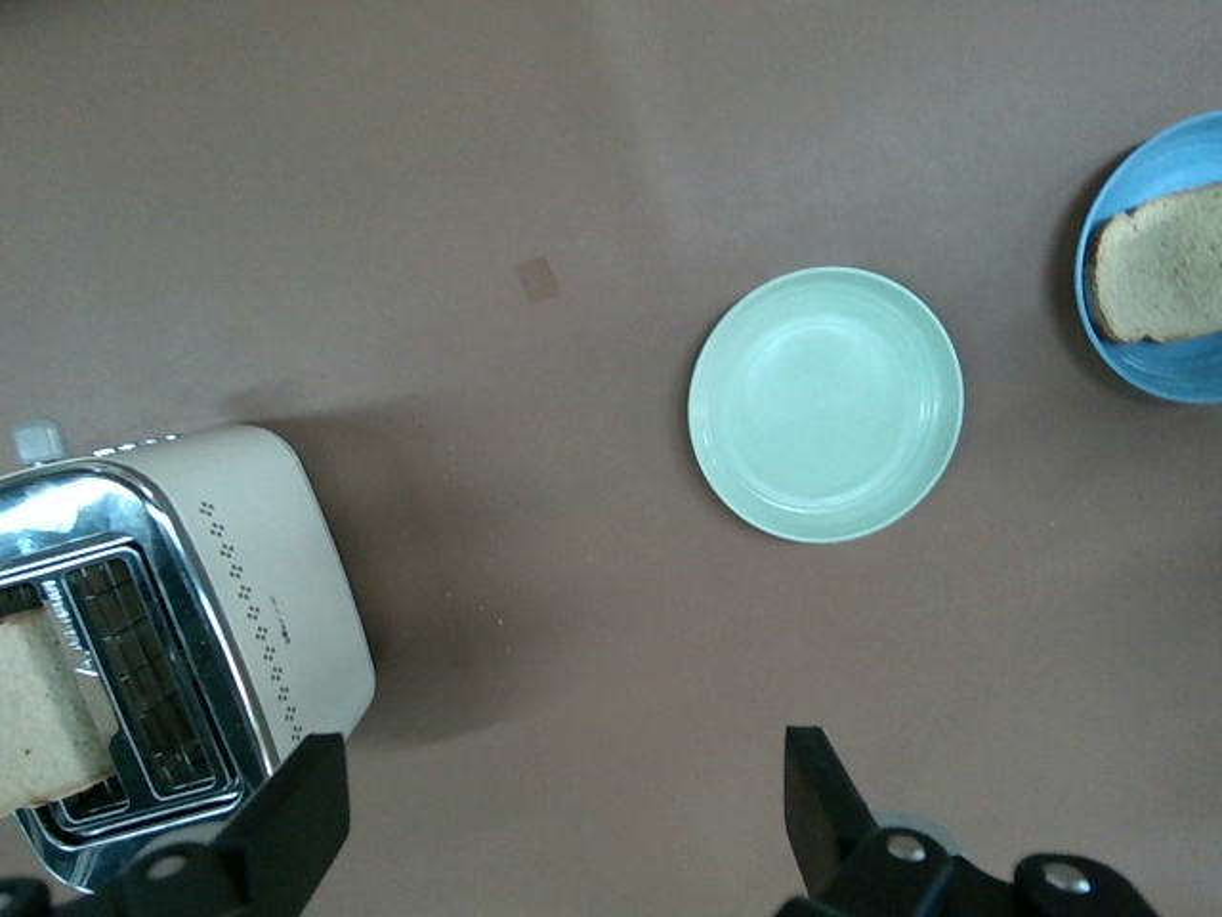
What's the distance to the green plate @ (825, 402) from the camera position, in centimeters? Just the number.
55.0
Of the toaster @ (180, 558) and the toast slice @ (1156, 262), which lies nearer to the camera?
toaster
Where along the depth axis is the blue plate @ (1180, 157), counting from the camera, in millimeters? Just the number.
517
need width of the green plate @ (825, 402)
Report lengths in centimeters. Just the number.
19.9
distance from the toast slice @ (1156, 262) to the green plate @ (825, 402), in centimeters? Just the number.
24.4
